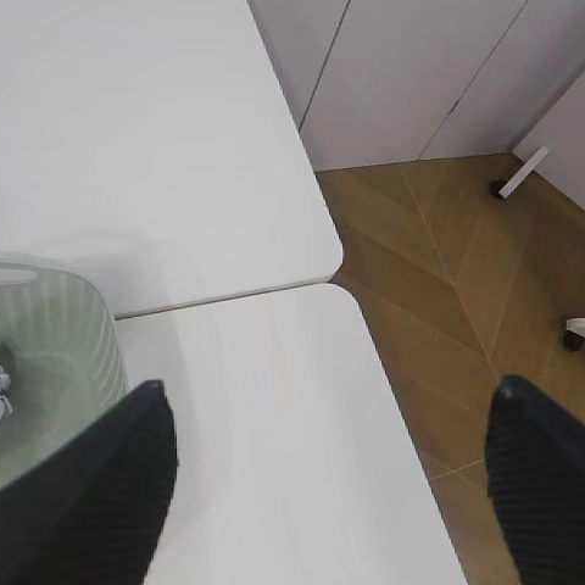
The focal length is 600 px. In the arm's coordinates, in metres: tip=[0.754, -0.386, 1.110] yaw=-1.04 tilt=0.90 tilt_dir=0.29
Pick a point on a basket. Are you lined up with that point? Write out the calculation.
Basket: at (42, 322)
Spot straight below the gripper: (182, 507)
Offset right in the image: about -0.104 m
Offset up in the image: about 0.113 m
Image right, in the arm's axes = (cos(yaw), sin(yaw)) = (cos(-1.04), sin(-1.04)) = (0.506, -0.862)
Image up, in the arm's axes = (-sin(yaw), cos(yaw)) = (0.862, 0.506)
Move = offset right * image right + offset up * image up = -0.104 * (0.506, -0.862) + 0.113 * (0.862, 0.506) = (0.045, 0.147) m
New position = tip + move = (0.754, -0.386) + (0.045, 0.147) = (0.799, -0.239) m
Length of the move = sqrt(0.045^2 + 0.147^2) = 0.154 m
Lined up (within 0.02 m)? 0.154 >= 0.02, so no
